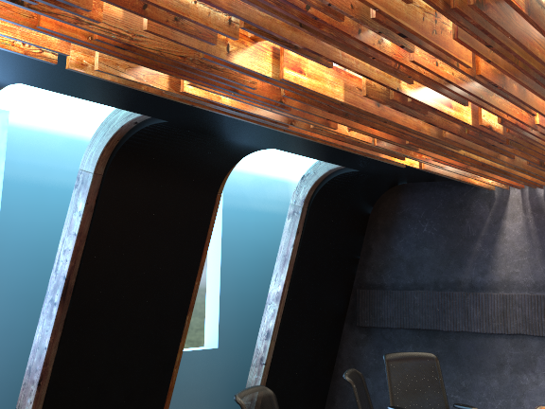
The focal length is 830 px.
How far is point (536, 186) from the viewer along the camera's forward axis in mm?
9385

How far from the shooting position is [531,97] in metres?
5.07

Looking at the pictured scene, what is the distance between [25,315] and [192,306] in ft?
5.11

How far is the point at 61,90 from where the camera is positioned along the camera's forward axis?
545 centimetres

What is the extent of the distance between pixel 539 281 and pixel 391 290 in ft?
6.05

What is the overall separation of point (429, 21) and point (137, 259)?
14.3 feet

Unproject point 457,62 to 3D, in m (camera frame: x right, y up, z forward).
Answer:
(0.92, 0.70, 4.05)

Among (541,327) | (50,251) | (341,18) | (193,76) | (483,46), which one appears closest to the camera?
(341,18)

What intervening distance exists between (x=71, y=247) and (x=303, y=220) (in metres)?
3.42

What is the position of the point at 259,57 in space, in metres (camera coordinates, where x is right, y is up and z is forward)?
(-0.07, 0.79, 4.41)

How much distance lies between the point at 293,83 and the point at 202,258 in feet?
12.7

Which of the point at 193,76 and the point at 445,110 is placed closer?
the point at 193,76

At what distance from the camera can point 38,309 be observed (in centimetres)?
779

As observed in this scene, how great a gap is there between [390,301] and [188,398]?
2.75m

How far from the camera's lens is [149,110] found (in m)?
6.06

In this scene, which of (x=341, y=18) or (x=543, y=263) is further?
(x=543, y=263)

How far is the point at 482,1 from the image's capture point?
328cm

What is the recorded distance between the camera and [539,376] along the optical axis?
31.5ft

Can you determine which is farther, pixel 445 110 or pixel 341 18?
pixel 445 110

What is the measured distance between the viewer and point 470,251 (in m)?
10.1

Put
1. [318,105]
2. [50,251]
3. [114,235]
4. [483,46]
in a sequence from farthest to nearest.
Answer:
[50,251], [114,235], [318,105], [483,46]

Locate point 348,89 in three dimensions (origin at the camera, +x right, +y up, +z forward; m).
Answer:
(0.48, 0.71, 5.13)

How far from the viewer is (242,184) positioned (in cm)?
1059
